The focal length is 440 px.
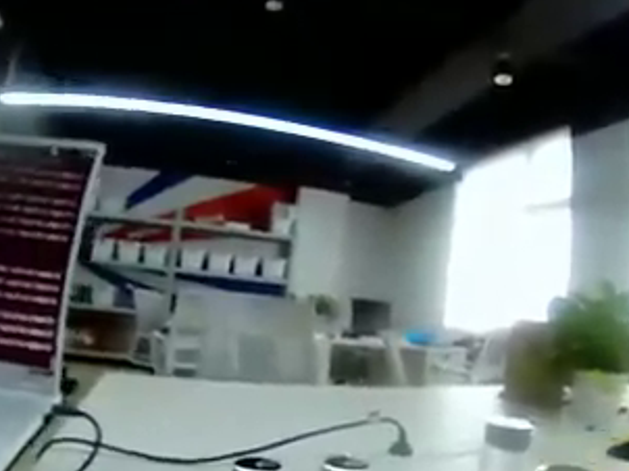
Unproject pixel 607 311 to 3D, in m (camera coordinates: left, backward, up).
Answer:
(-0.738, -0.911, -0.170)

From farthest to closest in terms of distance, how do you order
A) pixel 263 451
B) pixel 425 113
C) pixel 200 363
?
pixel 425 113, pixel 200 363, pixel 263 451

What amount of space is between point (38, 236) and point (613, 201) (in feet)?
10.454

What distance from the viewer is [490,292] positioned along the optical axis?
3721 millimetres

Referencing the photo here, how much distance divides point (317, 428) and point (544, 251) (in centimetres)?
304.6

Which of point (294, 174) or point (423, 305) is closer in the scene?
point (423, 305)

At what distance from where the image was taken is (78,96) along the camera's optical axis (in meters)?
3.266

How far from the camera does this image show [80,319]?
4524mm

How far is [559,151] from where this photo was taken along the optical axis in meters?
3.187

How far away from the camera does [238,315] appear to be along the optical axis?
1548 millimetres

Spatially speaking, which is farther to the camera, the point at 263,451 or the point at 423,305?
the point at 423,305

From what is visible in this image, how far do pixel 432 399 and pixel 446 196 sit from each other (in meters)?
3.911

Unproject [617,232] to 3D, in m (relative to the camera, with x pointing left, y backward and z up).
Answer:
(-2.037, -2.447, 0.099)

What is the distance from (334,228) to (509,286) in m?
2.553

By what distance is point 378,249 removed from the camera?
5.673 meters

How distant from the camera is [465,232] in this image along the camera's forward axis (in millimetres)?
4288

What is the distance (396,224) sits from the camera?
5.750 metres

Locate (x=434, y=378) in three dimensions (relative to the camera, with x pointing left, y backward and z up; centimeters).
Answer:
(-85.9, -293.6, -102.3)

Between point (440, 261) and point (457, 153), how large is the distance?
1198 mm

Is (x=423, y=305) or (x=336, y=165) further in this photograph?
(x=336, y=165)

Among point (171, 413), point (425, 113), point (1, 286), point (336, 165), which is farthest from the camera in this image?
point (336, 165)

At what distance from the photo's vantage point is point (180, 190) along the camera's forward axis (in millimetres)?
5243

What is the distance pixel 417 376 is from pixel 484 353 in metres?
0.606
